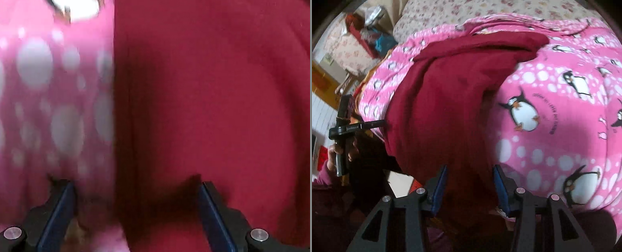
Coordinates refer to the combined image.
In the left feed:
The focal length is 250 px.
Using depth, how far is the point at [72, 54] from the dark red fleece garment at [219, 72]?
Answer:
0.081 m or so.
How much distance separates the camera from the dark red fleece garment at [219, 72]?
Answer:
About 0.139 m from the camera.
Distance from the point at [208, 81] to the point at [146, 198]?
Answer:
About 0.071 m, straight-line.
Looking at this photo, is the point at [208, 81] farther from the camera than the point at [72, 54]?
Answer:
yes
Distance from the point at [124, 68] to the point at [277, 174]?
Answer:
That's roughly 0.119 m.
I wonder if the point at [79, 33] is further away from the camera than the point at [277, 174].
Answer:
no
